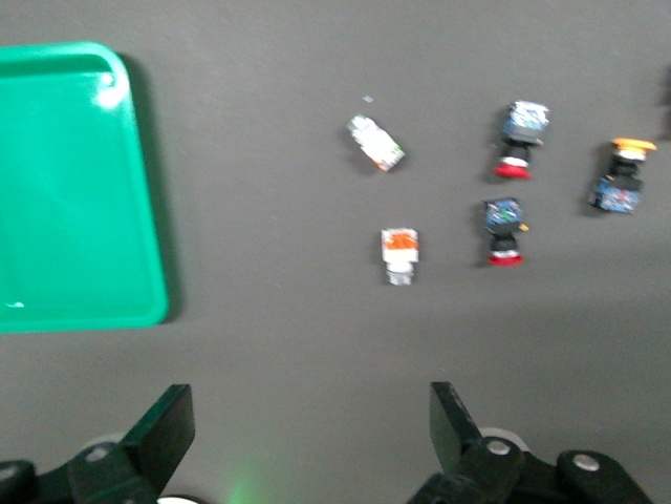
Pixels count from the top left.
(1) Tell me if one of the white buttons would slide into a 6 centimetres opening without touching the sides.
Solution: Yes
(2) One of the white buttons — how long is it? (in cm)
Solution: 6.8 centimetres
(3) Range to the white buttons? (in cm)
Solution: 43.6 centimetres
